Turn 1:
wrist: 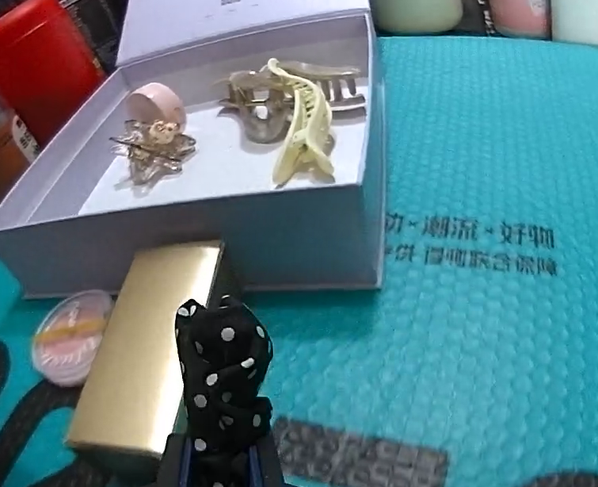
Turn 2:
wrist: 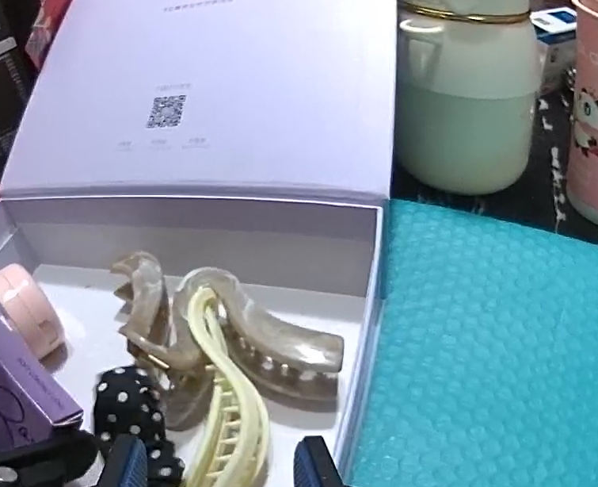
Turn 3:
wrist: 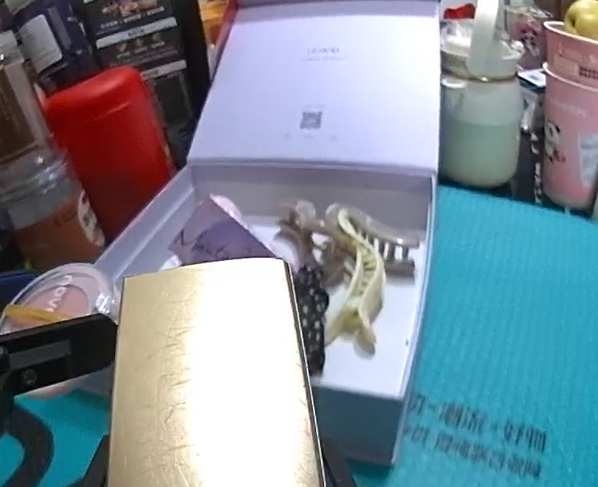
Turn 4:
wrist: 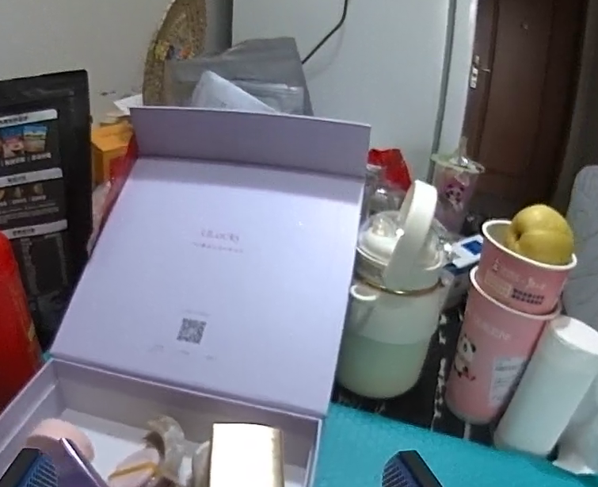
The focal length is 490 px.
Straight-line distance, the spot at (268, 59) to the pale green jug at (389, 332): 0.38 m.
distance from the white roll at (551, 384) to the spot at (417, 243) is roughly 0.17 m
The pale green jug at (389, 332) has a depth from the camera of 0.40 m.
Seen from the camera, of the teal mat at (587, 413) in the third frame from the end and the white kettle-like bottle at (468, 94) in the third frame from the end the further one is the white kettle-like bottle.
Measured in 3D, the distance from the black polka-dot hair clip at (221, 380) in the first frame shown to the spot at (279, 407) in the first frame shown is 0.10 m.
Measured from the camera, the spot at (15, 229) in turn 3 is 0.36 m away.
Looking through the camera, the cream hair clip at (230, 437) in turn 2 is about 0.16 m away.
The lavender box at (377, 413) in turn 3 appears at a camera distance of 0.23 m.
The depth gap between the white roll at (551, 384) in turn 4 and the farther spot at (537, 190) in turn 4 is 3.26 m.
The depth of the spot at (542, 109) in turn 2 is 0.41 m.
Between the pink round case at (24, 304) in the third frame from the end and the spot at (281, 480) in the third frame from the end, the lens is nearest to the spot at (281, 480) in the third frame from the end.
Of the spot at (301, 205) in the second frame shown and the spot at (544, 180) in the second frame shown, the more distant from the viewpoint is the spot at (544, 180) in the second frame shown.
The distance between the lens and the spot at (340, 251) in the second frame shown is 0.22 m.
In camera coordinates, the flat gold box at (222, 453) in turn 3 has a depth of 0.09 m.
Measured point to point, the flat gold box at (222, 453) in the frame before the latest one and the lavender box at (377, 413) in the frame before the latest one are 0.15 m apart.
